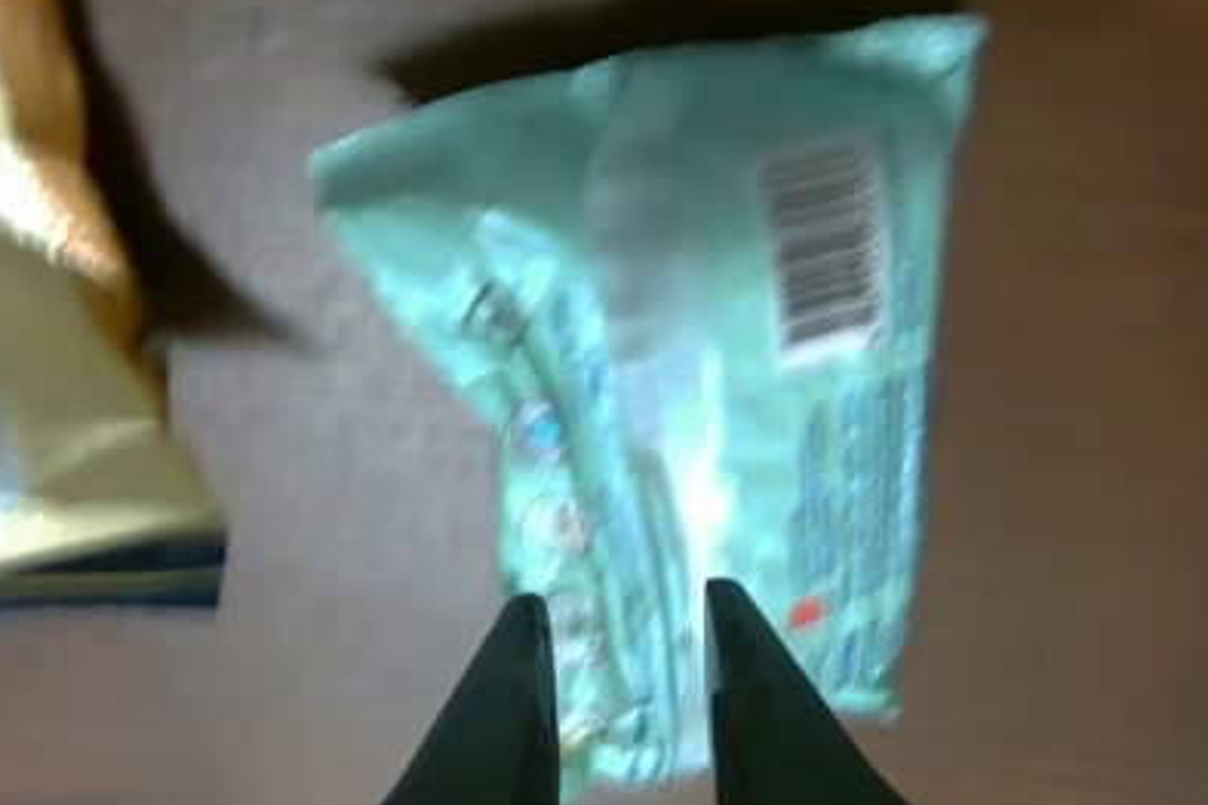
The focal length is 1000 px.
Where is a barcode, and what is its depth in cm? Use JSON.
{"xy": [816, 185], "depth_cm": 11.9}
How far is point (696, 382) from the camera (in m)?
0.125
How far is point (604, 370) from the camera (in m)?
0.124
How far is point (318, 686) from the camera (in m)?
0.197
